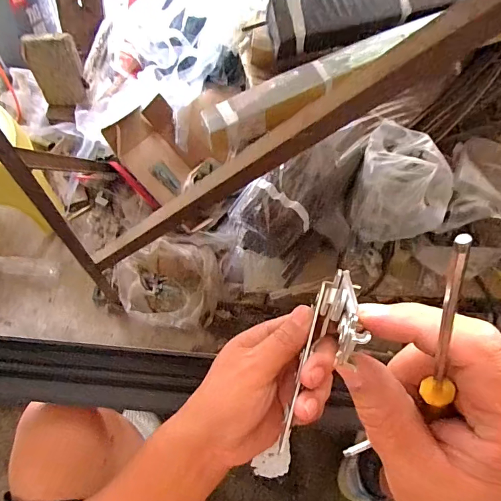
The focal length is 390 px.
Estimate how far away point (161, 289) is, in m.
0.886
